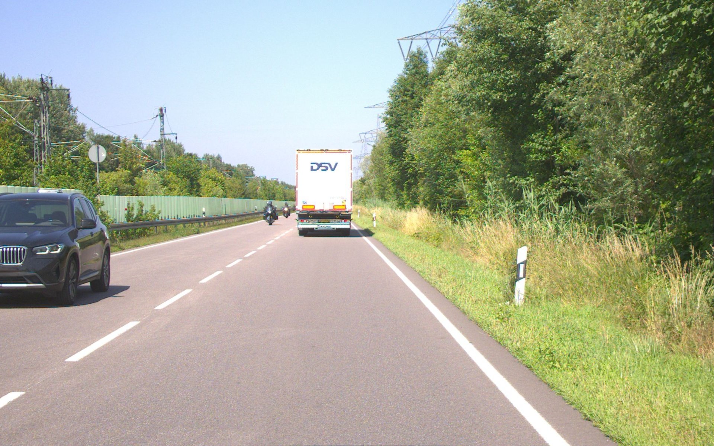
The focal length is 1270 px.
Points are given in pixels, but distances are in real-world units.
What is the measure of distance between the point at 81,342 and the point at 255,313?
3.74 m

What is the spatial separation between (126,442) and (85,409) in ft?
4.16

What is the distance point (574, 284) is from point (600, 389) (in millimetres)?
10145

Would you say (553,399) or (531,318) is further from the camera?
(531,318)

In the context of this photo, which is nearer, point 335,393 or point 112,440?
point 112,440

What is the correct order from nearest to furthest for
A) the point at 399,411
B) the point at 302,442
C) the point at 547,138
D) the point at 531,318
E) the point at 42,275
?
the point at 302,442 → the point at 399,411 → the point at 531,318 → the point at 42,275 → the point at 547,138

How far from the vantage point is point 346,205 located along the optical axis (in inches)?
2231

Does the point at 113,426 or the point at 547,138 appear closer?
the point at 113,426

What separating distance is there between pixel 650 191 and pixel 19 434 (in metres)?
22.5

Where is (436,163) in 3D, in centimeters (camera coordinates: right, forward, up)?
(464, 7238, 309)

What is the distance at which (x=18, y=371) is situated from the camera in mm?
11334

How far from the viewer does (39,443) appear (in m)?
8.01

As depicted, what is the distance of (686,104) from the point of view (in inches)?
810

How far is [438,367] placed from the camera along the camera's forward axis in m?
11.7

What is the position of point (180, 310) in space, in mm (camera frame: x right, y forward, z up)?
(-2421, 17693, -1268)

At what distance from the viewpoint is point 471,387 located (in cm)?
1059

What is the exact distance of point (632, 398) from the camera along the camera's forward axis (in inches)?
358

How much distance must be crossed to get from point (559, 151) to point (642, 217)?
20.0 ft

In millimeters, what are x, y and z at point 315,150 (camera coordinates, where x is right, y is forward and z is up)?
(-1725, 56342, 2984)

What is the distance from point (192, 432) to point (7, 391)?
246cm

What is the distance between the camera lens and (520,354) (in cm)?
1282

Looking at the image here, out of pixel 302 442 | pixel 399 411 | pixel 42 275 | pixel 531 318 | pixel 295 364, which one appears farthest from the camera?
pixel 42 275

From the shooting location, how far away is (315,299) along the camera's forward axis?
1955cm
